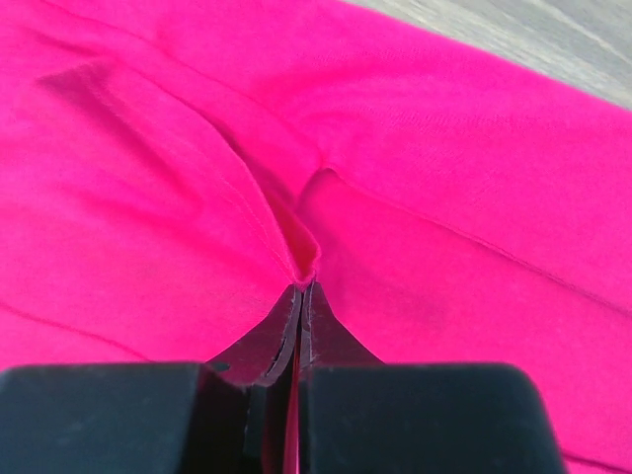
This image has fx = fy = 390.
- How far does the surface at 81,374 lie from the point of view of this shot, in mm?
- 33 millimetres
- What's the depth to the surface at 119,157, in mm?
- 182 millimetres
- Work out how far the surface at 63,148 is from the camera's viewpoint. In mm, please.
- 183 millimetres
